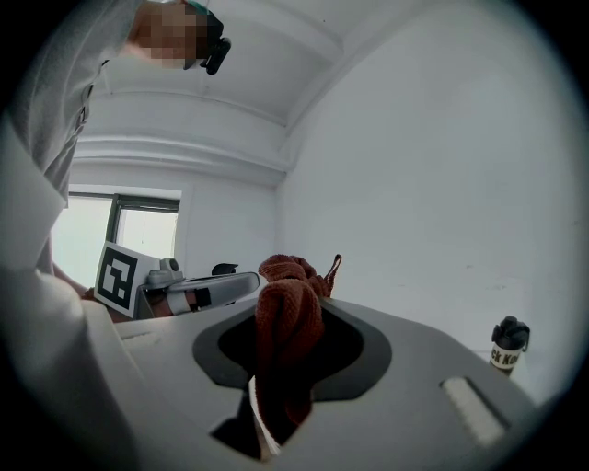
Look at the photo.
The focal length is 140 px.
Estimate depth: the spot at 229,129. Round it.

roughly 1.5 m

Which lies at the greater depth: the spot at 380,300 or the spot at 257,220?

the spot at 257,220

How far away from the viewer does the spot at 197,115 sit? Round it.

roughly 1.2 m

